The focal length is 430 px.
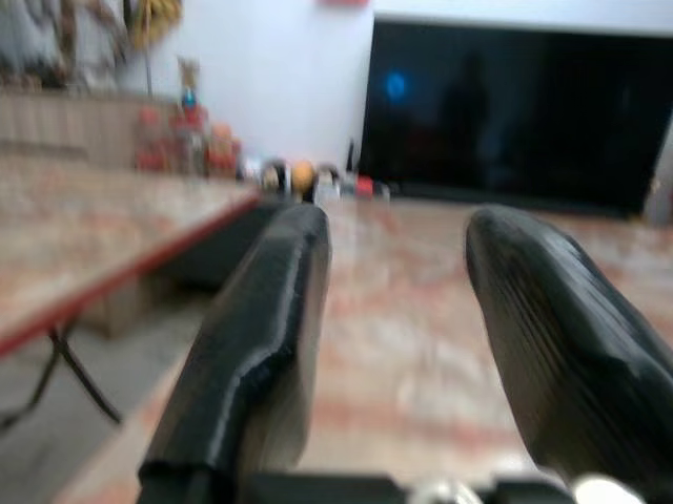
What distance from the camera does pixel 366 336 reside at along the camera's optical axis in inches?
15.34

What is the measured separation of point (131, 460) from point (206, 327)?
0.223m

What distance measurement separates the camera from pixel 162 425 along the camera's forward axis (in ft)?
0.199

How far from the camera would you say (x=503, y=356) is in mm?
80

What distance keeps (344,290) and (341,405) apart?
21.0 cm

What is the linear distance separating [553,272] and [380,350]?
314 mm

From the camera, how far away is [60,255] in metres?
0.545

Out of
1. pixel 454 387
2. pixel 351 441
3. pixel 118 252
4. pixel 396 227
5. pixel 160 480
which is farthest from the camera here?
pixel 396 227

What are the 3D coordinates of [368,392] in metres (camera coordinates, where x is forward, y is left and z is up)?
(0.309, -0.023, -0.106)

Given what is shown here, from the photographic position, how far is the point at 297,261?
6.8cm

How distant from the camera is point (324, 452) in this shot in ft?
0.822

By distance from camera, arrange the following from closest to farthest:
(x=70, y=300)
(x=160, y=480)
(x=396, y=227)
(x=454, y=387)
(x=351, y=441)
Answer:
(x=160, y=480) → (x=351, y=441) → (x=454, y=387) → (x=70, y=300) → (x=396, y=227)

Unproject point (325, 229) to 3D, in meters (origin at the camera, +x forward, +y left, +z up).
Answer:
(0.088, 0.002, 0.004)

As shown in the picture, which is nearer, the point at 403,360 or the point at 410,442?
the point at 410,442

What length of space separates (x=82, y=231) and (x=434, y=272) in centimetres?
52.9

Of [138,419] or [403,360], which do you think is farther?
[403,360]

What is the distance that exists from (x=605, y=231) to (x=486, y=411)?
2.593 feet

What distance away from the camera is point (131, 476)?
0.226 metres

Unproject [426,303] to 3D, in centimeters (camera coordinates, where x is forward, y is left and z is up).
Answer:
(47.0, -9.9, -6.3)

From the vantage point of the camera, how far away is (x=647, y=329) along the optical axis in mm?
61

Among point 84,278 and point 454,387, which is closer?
point 454,387

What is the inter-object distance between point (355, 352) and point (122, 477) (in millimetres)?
191

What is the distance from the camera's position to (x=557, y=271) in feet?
0.218
